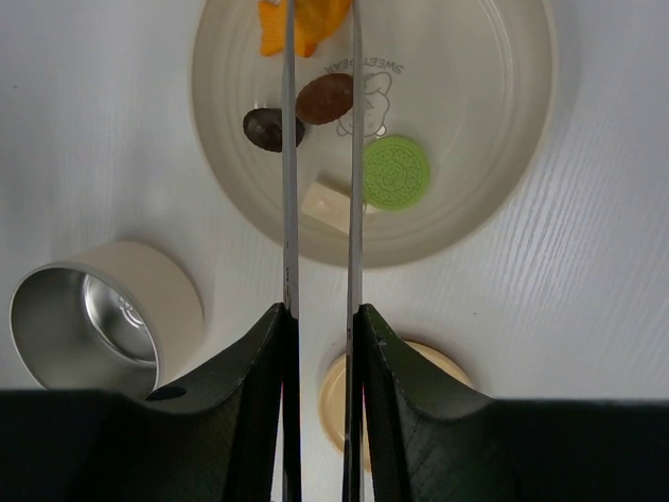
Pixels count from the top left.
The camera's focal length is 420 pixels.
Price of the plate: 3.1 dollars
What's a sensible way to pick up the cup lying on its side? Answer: Grip it gently around its outer wall.
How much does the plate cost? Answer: 3.1 dollars
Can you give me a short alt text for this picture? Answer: A two-fingered gripper hovers over a pale plate of small colourful items beside a tipped cup.
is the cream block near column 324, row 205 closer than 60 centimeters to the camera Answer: Yes.
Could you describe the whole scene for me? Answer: A gripper with two long, thin fingers reaches over a pale plate on a light surface. The plate holds several small items, including an orange fish shape, a green disc, two dark oval pieces and a pale block. A cup with a shiny metallic interior lies to the left, and a pale round object is partly hidden behind the gripper.
